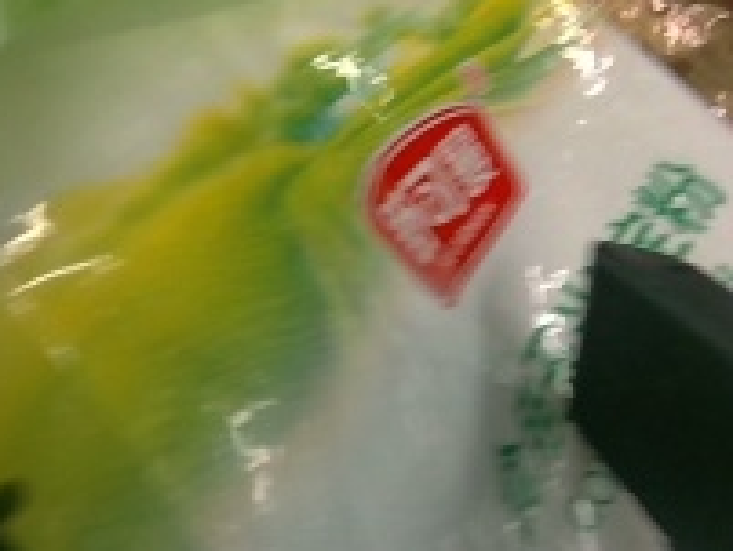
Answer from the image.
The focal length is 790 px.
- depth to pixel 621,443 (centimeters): 9.9
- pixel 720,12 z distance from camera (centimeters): 18.2
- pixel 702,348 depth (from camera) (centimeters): 8.5
